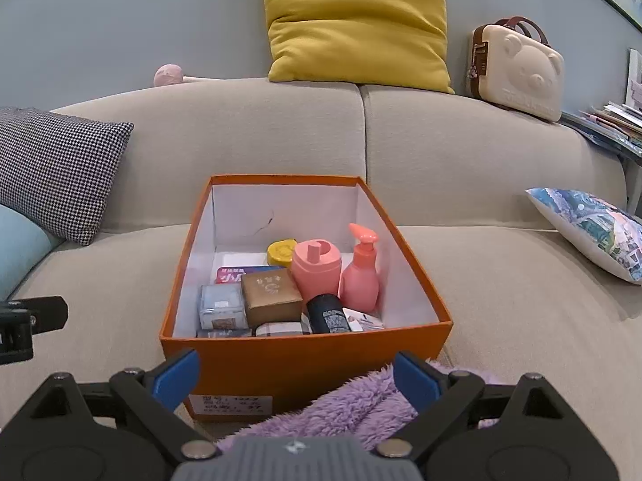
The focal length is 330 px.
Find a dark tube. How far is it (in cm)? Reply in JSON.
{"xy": [328, 315], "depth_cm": 29.8}
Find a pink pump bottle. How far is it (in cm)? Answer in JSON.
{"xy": [360, 272], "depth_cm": 31.7}
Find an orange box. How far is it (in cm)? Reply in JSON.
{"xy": [303, 356], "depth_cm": 19.4}
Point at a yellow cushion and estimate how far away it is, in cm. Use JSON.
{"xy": [355, 27], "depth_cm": 50.7}
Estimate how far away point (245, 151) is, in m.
0.538
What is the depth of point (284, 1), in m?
0.488
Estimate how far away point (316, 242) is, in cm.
33.0
